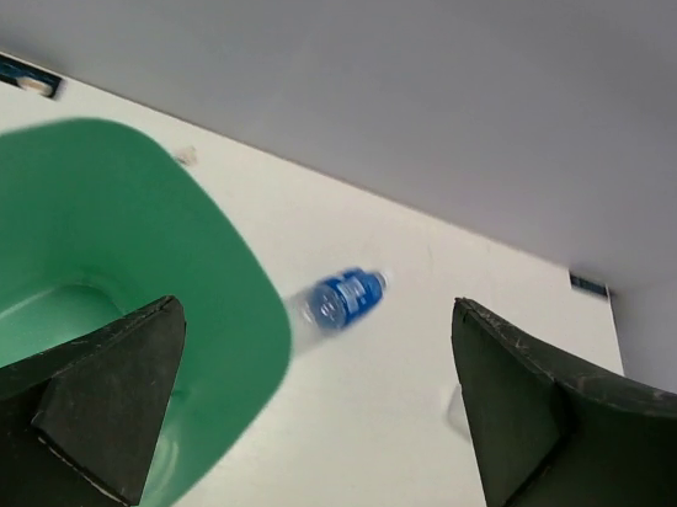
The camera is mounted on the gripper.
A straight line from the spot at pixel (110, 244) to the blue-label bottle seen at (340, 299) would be 26 centimeters long.
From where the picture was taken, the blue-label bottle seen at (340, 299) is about 56 centimeters away.
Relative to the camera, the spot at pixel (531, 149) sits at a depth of 62 centimeters.
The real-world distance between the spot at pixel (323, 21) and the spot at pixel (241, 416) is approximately 37 centimeters.
